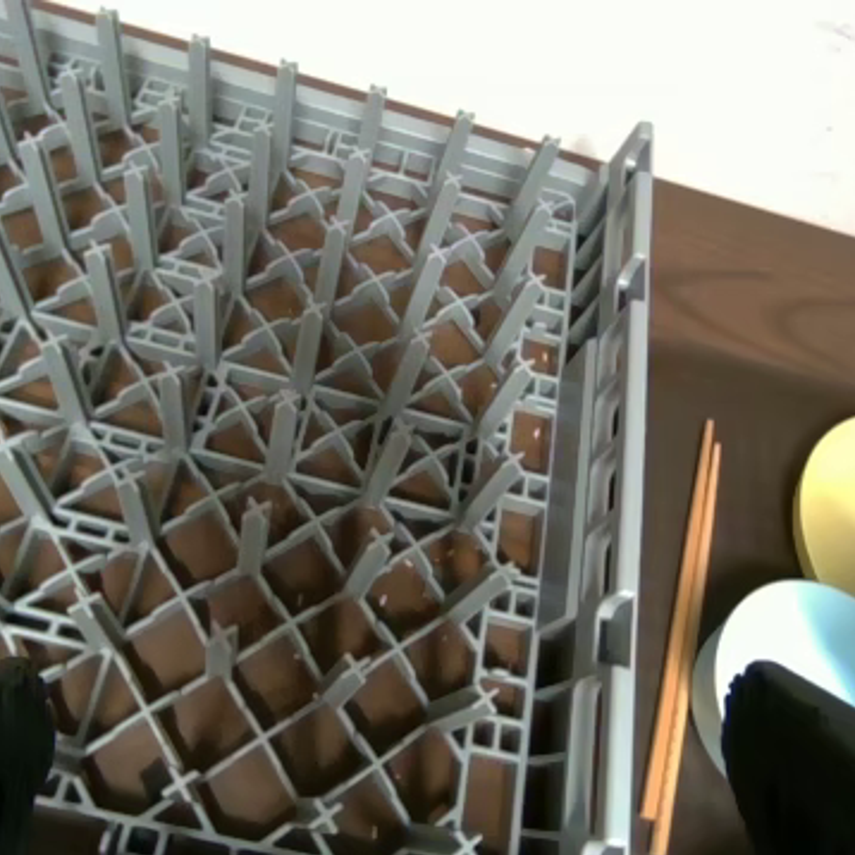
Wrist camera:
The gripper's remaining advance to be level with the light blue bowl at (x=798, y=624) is 24.7 centimeters.
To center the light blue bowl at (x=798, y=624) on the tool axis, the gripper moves 21.9 centimeters to the right and 19.5 centimeters down.
